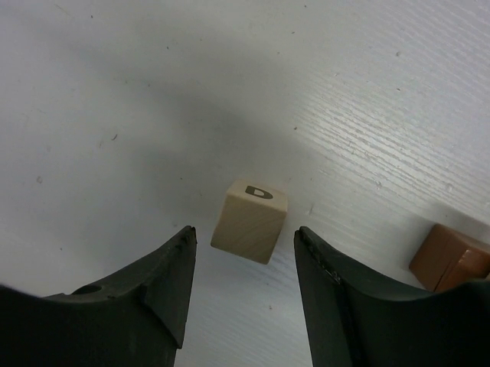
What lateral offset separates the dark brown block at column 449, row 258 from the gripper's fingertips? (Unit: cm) Right 9.6 centimetres.
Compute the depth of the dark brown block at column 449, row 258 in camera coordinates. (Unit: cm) 13.9 centimetres.
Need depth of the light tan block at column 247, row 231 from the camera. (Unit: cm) 14.0 centimetres.
